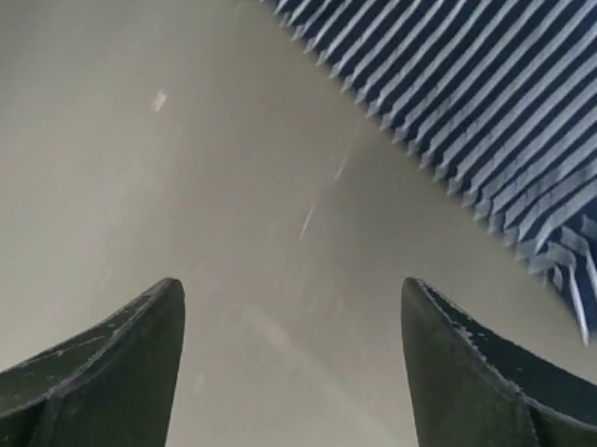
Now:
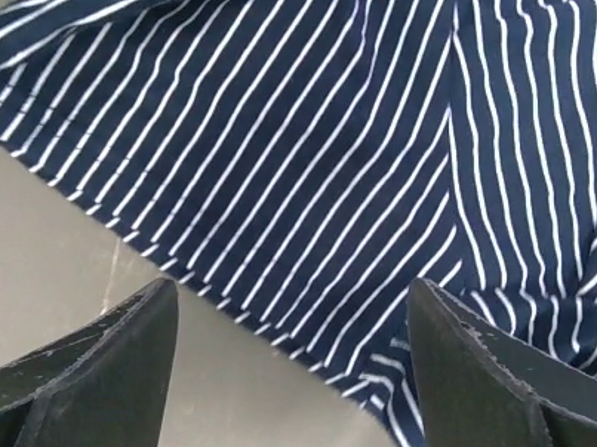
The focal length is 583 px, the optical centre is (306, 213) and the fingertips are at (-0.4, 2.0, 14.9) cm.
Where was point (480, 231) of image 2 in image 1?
out of view
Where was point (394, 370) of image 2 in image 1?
[579, 254]
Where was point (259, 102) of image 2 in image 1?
[500, 3]
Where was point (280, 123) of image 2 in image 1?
[514, 22]
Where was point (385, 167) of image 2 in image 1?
out of view
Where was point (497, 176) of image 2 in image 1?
out of view
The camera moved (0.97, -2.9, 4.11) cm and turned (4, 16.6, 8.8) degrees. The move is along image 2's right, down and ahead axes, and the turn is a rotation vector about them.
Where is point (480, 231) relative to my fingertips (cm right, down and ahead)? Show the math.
Same point in image 1: out of view, so can't triangulate
Depth by eye ≈ 16.9 cm
Right of the camera = (x − centre x) × depth ÷ focal length = (480 − 306) × 16.9 ÷ 583 = 5.0 cm
Down from the camera = (y − centre y) × depth ÷ focal length = (231 − 213) × 16.9 ÷ 583 = 0.5 cm
From the fingertips = (right, down, depth) − fingertips = (5.0, 0.5, 16.9) − (-0.4, 2.0, 14.9) = (5.4, -1.5, 2.0) cm
Between the fingers? no
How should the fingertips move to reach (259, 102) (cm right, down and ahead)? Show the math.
Same point in image 1: (500, 3)
Lens distortion: small
Corrected for the turn = (500, 3) rotated by (-4, -16.6, -8.8) degrees = (294, 43)
Parallax in y = 43 − 102 = -59 px
Pixels from centre = 43 − 213 = -170 px
Depth = (focal length × move down − pixels from centre × move ahead) ÷ parallax = (583 × (-2.9) − (-170) × 4.11) ÷ (-59) = (-1690.7 − (-698.7)) ÷ (-59) = -992 ÷ (-59) = 16.8 cm
Right of the camera = (x − centre x) × depth ÷ focal length = (259 − 306) × 16.8 ÷ 583 = -1.4 cm
Down from the camera = (y − centre y) × depth ÷ focal length = (102 − 213) × 16.8 ÷ 583 = -3.2 cm
From the fingertips = (right, down, depth) − fingertips = (-1.4, -3.2, 16.8) − (-0.4, 2.0, 14.9) = (-1.0, -5.2, 1.9) cm
Between the fingers? no
